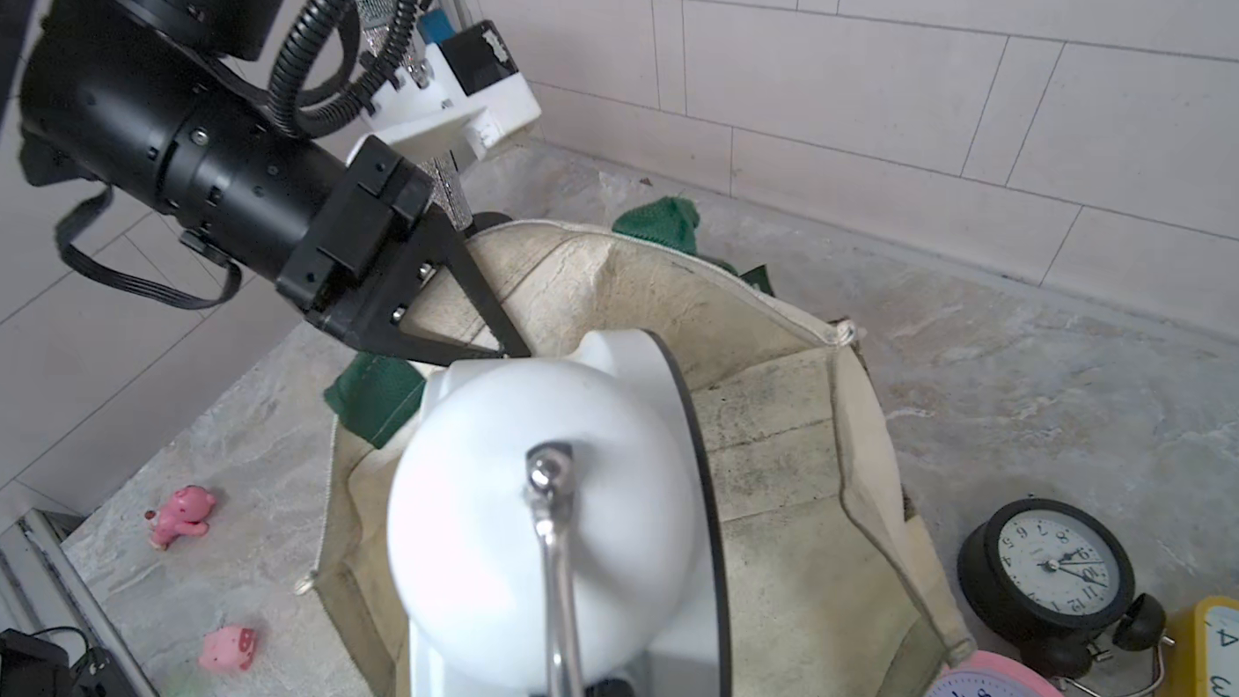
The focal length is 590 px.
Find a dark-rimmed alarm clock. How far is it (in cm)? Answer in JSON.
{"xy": [1043, 565], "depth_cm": 38.6}
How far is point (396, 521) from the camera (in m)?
0.087
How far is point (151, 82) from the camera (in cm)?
21.9
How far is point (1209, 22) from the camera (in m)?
0.398
